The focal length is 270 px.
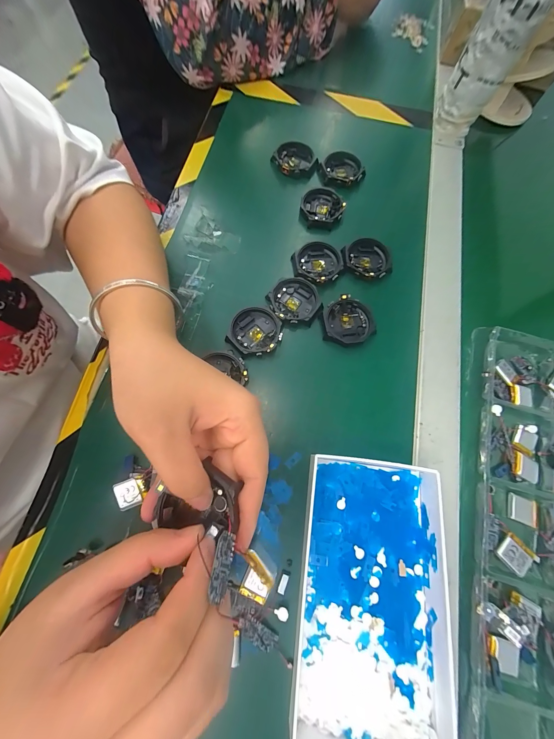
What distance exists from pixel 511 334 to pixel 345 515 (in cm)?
24.3

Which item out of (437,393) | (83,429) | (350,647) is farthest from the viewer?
(437,393)

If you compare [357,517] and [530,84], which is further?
[530,84]

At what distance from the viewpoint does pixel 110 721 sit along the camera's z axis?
0.09m

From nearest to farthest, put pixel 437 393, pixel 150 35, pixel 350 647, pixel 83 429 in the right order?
pixel 350 647, pixel 83 429, pixel 437 393, pixel 150 35

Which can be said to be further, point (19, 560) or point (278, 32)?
point (278, 32)

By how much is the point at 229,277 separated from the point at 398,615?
687mm

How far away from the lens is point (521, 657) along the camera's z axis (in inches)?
7.80

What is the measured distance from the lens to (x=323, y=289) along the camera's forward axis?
286mm

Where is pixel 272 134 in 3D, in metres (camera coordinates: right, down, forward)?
(-0.007, -0.347, 0.391)

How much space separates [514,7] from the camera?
25.2 centimetres

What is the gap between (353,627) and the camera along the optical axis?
0.624ft

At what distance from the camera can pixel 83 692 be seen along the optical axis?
8.8cm

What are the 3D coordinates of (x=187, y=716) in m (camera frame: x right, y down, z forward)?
(-0.033, 0.126, 0.096)

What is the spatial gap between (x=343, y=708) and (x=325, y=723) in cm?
1.5

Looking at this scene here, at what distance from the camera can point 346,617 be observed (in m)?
0.19

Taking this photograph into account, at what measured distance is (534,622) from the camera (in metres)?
0.20

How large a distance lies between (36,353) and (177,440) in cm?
18.2

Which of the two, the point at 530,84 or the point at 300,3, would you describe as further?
the point at 530,84

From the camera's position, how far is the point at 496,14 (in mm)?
264

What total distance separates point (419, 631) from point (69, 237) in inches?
16.10

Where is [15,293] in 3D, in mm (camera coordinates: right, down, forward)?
(-181, -53, 184)

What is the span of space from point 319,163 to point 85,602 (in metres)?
0.43
